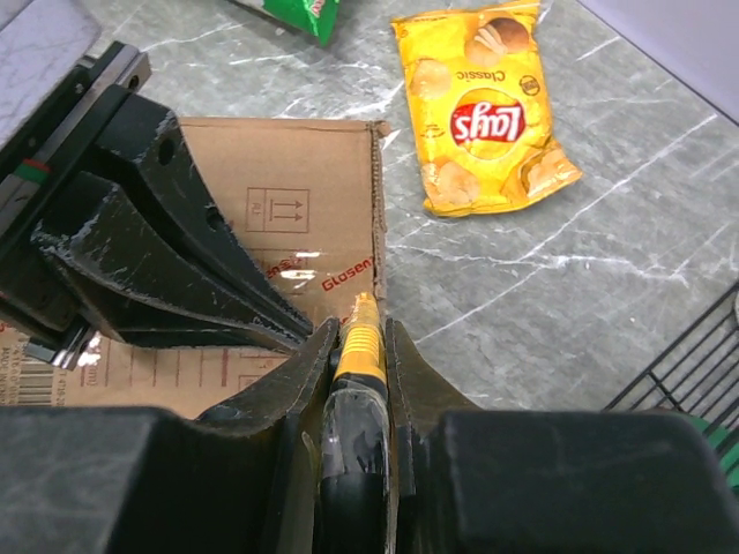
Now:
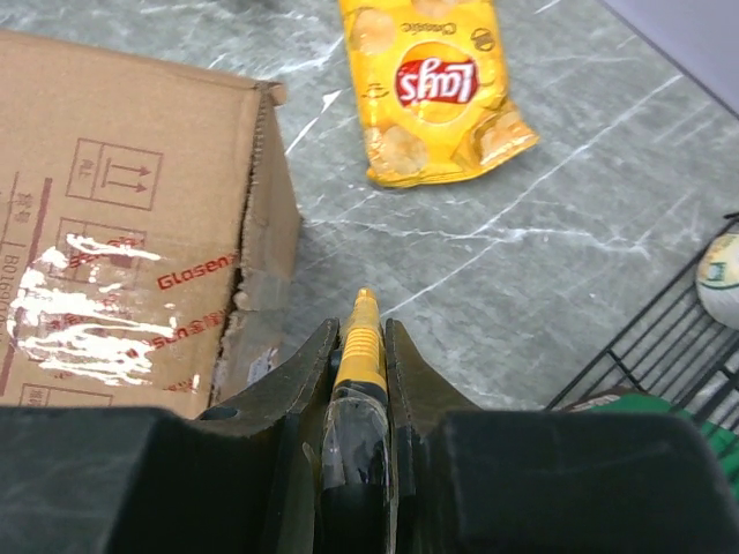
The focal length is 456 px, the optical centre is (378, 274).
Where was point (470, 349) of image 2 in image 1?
[516, 366]
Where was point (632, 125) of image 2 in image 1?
[669, 161]
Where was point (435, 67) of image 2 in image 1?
[486, 110]
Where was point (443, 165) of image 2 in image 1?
[493, 197]
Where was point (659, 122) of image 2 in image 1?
[696, 159]
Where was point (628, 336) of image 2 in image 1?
[668, 359]
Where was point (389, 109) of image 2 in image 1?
[445, 147]
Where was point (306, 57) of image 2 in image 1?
[370, 100]
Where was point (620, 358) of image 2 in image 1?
[660, 380]
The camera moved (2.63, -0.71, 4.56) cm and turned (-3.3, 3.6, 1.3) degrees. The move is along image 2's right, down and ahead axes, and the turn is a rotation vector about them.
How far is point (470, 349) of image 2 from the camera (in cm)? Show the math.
Match in image 1: (516, 366)
Lens distortion: small
Without the rotation = (516, 366) rotated by (3.3, -3.6, -1.3) degrees = (486, 335)
Disparity in x = 486 - 470 = 16 px
Pixels from centre = 486 - 378 = 108 px
Depth = (focal length · move right - pixels from centre · move ahead) / disparity = (456 · 2.63 - 108 · 4.56) / 16 = (1199.28 - 492.48) / 16 = 706.8 / 16 = 44.2 cm
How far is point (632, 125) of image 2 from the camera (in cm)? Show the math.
Match in image 1: (669, 161)
Lens distortion: small
Without the rotation = (669, 161) rotated by (3.3, -3.6, -1.3) degrees = (632, 131)
Disparity in y = 131 - 125 = 6 px, too small to triangulate
Depth by eye ≈ 49.2 cm
